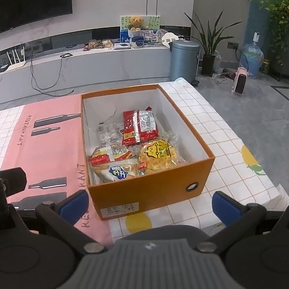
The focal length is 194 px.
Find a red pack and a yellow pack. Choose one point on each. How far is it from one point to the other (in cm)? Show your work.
Red pack: at (139, 126), depth ≈ 48.6 cm
Yellow pack: at (158, 154), depth ≈ 40.8 cm
Difference across the image ≈ 8.1 cm
Depth difference = 48.6 − 40.8 = 7.8 cm
Total distance = √(difference across the image² + depth difference²) = √(8.1² + 7.8²) = 11.2 cm
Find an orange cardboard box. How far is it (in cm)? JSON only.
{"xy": [151, 192], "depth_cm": 32.2}
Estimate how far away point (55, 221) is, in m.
0.072
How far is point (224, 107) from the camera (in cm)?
144.0
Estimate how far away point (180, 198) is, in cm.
36.7
